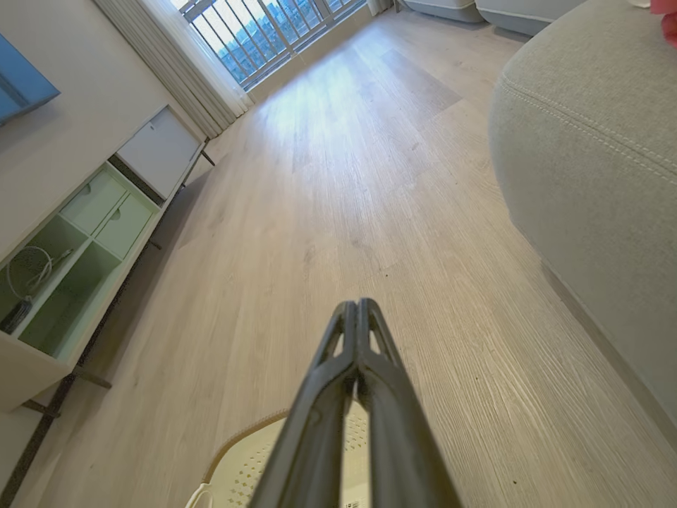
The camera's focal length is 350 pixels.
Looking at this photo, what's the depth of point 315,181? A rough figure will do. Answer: 1425 mm
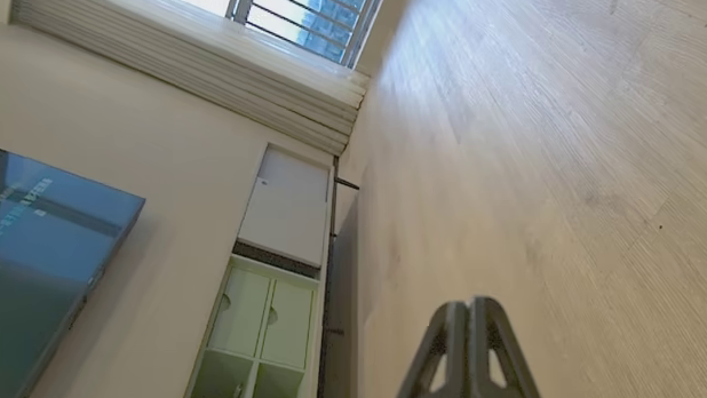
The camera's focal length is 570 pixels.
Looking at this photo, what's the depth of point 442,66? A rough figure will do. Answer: 2210 mm
